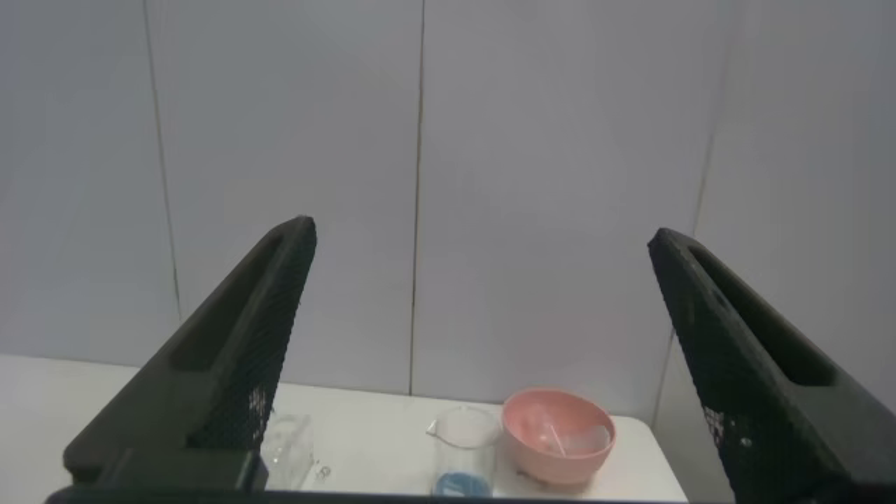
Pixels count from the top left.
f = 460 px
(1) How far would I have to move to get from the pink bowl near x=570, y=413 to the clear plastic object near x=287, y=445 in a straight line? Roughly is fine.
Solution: 39 cm.
